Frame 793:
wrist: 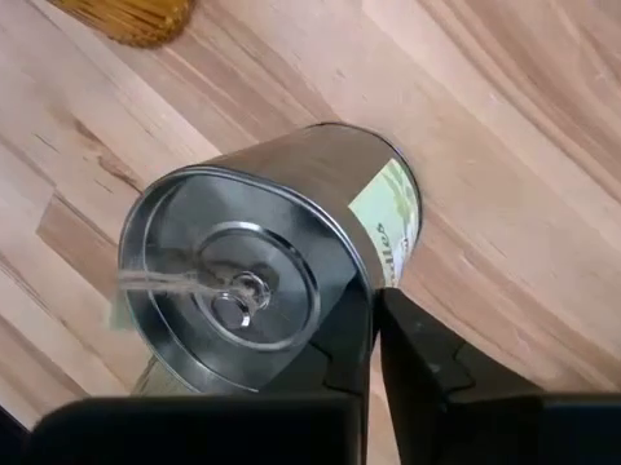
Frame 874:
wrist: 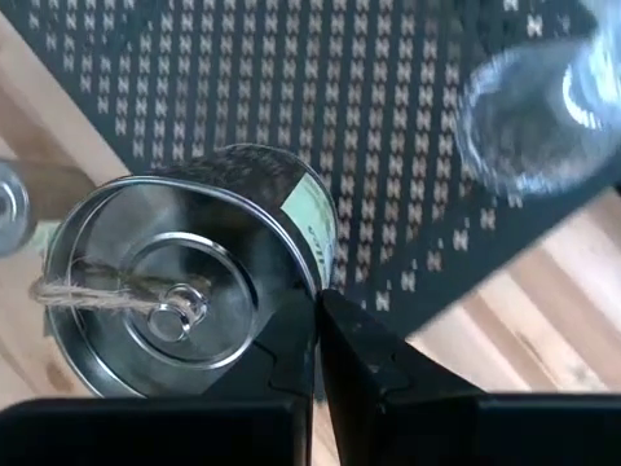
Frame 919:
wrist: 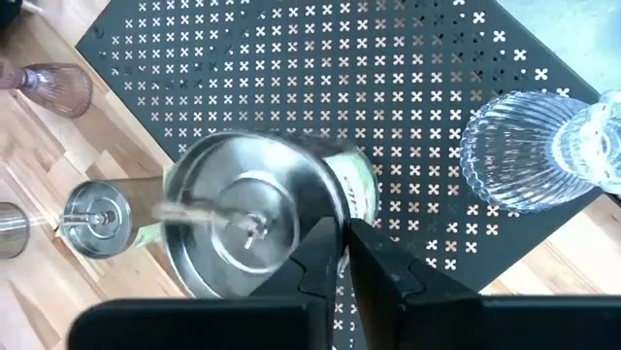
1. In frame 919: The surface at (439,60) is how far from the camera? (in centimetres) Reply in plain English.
18.5 centimetres or so.
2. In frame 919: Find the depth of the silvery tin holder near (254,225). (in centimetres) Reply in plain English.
Its depth is about 11.4 centimetres.
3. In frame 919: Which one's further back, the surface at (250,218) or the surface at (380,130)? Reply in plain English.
The surface at (380,130).
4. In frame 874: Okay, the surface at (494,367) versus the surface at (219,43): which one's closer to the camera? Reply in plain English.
Should be the surface at (219,43).
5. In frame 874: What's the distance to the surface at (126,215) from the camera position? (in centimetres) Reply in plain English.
Its depth is about 10.9 centimetres.
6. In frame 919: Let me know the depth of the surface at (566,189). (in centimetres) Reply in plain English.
17.1 centimetres from the camera.
